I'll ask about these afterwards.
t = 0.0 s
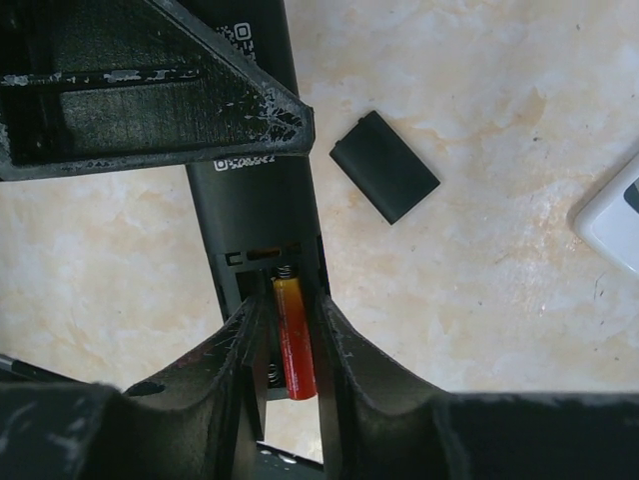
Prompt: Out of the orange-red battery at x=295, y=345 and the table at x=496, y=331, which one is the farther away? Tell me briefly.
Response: The table is more distant.

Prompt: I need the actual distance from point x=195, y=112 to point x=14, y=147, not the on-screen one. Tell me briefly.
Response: About 4.6 centimeters apart.

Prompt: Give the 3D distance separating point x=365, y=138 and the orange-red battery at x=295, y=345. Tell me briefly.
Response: About 16.2 centimeters apart.

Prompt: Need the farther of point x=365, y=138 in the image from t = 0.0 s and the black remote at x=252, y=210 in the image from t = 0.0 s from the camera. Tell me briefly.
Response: The farther one is point x=365, y=138 in the image from t = 0.0 s.

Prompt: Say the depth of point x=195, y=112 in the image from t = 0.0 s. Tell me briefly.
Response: Somewhere near 11.7 centimeters.

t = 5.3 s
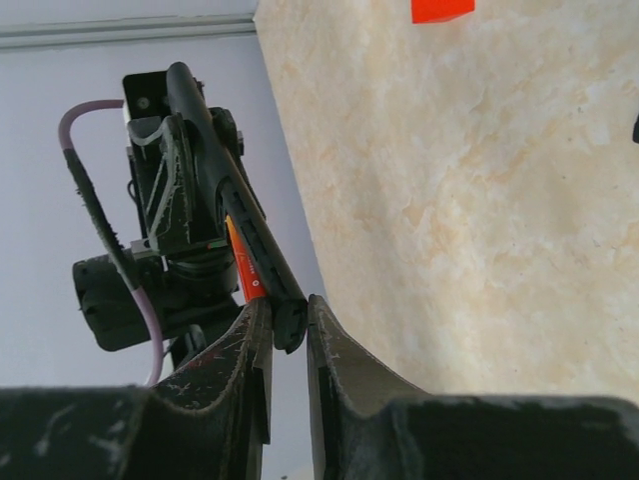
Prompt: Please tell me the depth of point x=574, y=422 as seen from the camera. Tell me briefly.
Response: Around 3.3 centimeters.

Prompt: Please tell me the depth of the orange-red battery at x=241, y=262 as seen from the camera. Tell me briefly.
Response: Its depth is about 15.1 centimeters.

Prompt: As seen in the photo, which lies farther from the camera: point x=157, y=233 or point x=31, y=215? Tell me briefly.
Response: Point x=31, y=215, it's more distant.

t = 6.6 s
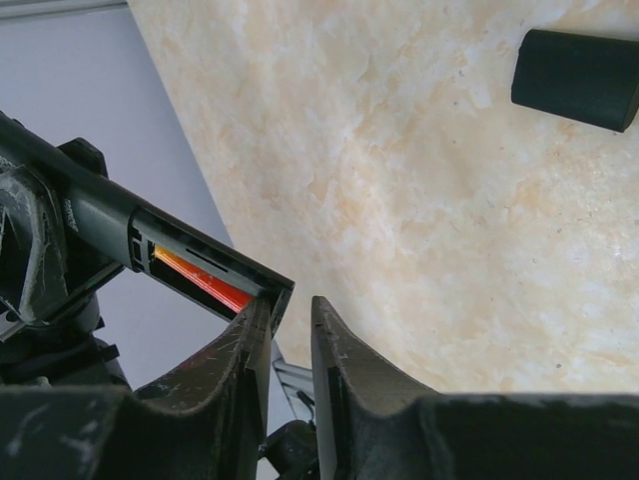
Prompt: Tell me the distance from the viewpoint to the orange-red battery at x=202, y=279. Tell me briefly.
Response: Roughly 14.6 centimeters from the viewpoint.

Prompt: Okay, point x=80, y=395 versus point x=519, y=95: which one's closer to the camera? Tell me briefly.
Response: I'd say point x=80, y=395.

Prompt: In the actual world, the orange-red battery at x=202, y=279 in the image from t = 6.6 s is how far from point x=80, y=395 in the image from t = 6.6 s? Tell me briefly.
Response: Around 11.5 centimeters, point to point.

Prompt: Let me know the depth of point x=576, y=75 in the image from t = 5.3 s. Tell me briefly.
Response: About 28.3 centimeters.

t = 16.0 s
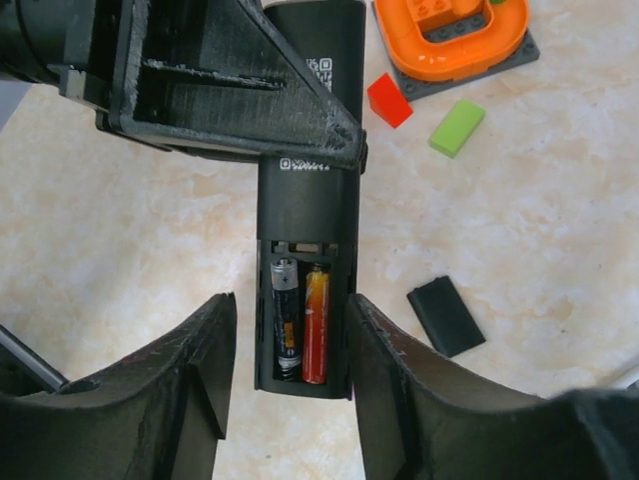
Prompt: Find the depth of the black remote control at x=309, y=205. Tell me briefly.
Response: Close to 16.0 centimeters.

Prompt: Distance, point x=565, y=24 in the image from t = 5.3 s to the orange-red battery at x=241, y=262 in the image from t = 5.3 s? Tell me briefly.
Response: roughly 26.9 centimeters

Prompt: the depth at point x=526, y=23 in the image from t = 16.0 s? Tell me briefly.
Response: 39.6 centimeters or so.

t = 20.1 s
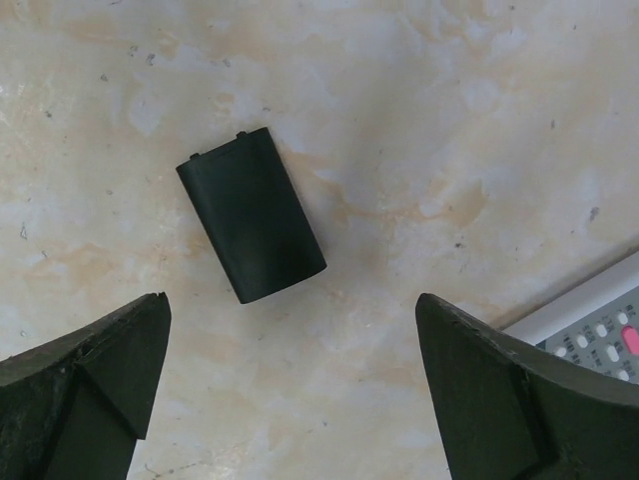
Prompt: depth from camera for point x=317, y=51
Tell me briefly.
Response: The depth is 16.3 centimeters.

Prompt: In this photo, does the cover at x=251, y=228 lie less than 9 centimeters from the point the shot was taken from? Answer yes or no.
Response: No

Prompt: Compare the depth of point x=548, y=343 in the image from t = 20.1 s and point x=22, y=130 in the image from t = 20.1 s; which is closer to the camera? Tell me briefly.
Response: The closer one is point x=22, y=130 in the image from t = 20.1 s.

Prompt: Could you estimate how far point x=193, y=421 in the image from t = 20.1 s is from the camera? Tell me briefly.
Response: Somewhere near 20.1 centimeters.

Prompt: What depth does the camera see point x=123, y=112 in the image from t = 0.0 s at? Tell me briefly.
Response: Looks like 11.4 centimeters.

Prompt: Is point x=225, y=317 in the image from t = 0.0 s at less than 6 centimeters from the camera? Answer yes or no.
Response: No

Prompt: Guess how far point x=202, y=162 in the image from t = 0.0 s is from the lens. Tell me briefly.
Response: 13.1 centimeters, roughly.

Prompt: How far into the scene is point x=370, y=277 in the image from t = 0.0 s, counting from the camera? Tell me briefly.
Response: I'd estimate 29.4 centimeters.

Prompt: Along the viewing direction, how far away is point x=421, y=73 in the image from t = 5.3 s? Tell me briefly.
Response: Depth: 41.8 centimeters.

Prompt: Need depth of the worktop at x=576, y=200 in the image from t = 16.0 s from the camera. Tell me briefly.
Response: Its depth is about 36.9 centimeters.

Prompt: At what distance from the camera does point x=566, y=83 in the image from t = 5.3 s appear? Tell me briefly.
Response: Maybe 28.9 centimeters.

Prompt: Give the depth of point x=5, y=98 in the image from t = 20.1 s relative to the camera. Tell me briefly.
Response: Estimated at 15.7 centimeters.

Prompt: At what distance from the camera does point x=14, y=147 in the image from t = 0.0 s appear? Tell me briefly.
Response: Roughly 10.3 centimeters.

